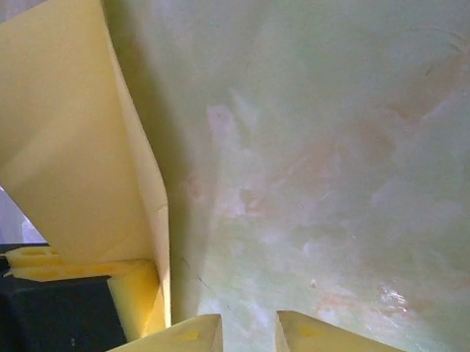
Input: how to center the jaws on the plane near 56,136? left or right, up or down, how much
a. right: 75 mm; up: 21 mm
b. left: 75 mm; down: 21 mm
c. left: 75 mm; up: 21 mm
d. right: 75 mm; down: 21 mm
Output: c
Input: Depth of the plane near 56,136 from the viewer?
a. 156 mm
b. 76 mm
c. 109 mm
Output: a
